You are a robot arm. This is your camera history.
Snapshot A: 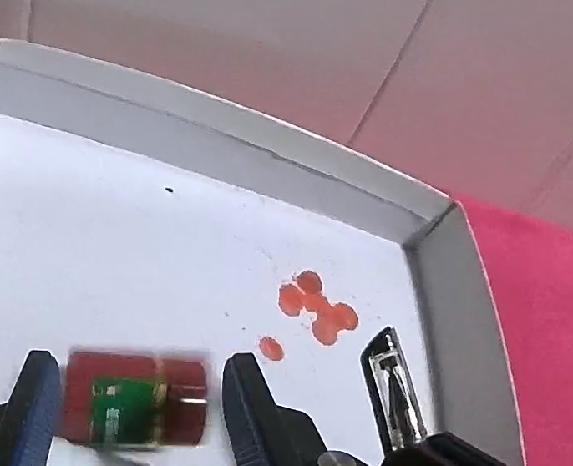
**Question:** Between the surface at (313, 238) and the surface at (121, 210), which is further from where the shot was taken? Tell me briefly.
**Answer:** Farther: the surface at (313, 238)

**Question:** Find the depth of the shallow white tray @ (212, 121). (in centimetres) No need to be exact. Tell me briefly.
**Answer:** Roughly 24 centimetres from the viewpoint.

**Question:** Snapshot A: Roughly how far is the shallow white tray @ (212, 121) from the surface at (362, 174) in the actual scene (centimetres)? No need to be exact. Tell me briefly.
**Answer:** Just about 8 centimetres.

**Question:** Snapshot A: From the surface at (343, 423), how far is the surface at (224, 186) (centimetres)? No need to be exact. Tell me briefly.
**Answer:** Roughly 13 centimetres in a straight line.

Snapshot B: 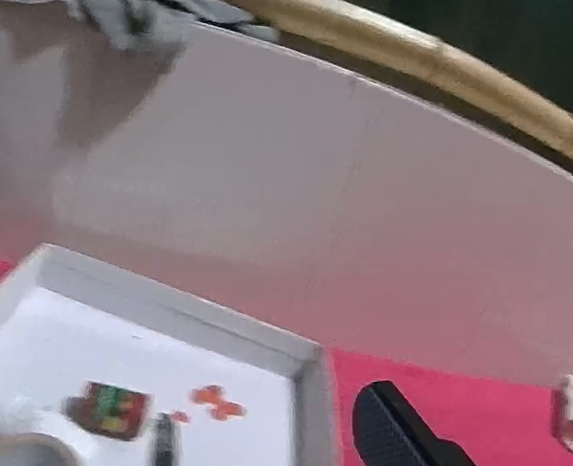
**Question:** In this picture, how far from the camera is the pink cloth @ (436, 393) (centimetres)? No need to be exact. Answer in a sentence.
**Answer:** The pink cloth @ (436, 393) sits about 50 centimetres away.

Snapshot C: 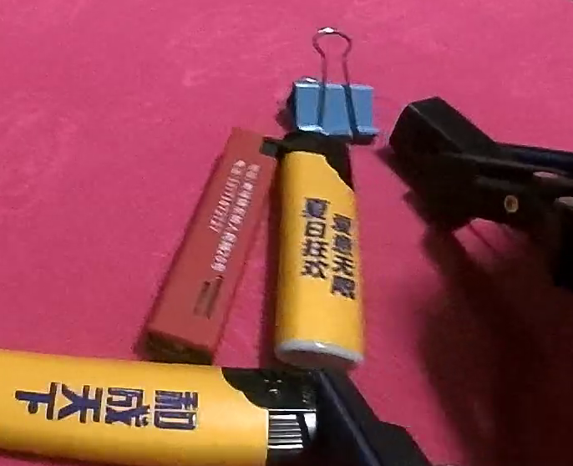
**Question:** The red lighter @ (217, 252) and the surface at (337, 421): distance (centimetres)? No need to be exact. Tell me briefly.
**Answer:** Looks like 5 centimetres.

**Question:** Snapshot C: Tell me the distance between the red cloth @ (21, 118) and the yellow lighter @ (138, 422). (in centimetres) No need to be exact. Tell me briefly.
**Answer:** About 12 centimetres apart.

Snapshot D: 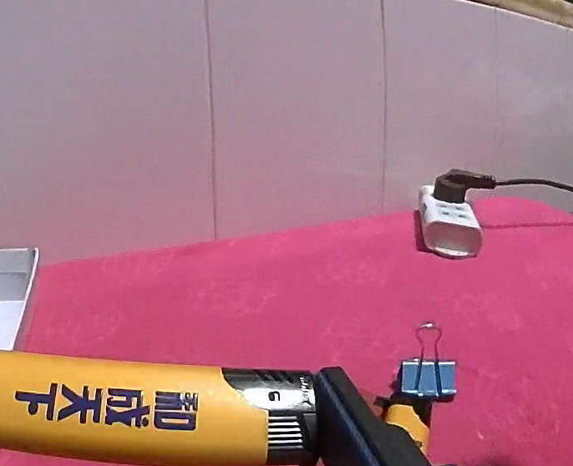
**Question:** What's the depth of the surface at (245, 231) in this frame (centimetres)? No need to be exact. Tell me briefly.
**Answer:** Roughly 49 centimetres from the viewpoint.

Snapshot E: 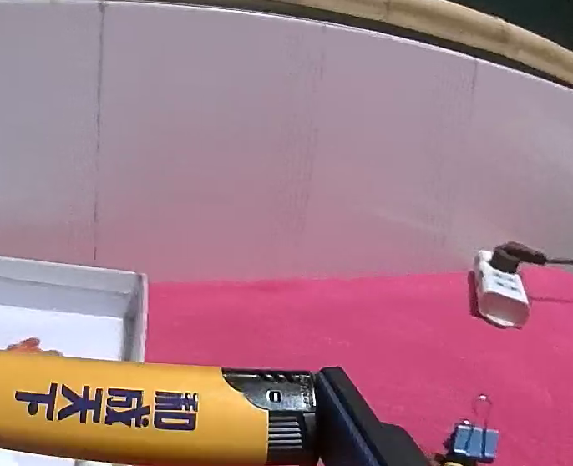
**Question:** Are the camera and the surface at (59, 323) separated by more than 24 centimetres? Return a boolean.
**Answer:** True

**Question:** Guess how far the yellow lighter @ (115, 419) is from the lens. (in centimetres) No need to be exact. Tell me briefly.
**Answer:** About 10 centimetres.

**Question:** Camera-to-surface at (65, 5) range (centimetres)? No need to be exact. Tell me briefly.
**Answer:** About 35 centimetres from the camera.

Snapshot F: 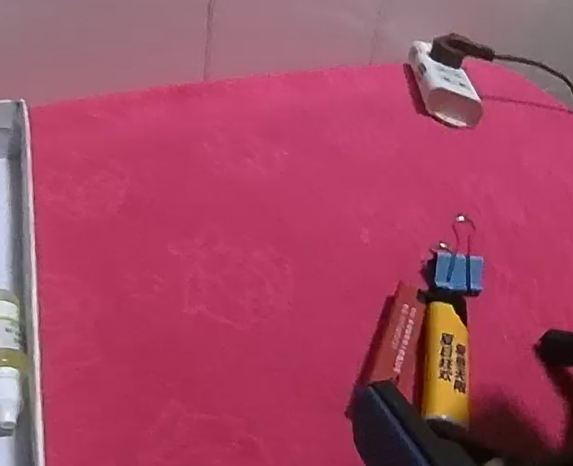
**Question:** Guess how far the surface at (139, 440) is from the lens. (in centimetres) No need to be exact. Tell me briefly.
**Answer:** Estimated at 18 centimetres.

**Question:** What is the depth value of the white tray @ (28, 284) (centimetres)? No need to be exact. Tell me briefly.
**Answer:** Estimated at 18 centimetres.

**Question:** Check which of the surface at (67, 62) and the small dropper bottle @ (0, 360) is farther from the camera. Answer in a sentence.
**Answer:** I think the surface at (67, 62).

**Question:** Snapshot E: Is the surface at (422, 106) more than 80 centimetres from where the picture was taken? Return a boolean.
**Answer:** False

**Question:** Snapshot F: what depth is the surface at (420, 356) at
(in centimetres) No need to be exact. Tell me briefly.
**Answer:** Roughly 24 centimetres.

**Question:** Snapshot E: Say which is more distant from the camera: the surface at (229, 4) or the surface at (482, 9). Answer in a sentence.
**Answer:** The surface at (482, 9) is the more distant one.

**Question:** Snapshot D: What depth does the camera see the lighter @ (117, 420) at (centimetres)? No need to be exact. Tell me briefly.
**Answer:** Roughly 10 centimetres from the viewpoint.

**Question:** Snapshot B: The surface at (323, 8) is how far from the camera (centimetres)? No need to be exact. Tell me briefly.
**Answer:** About 41 centimetres from the camera.

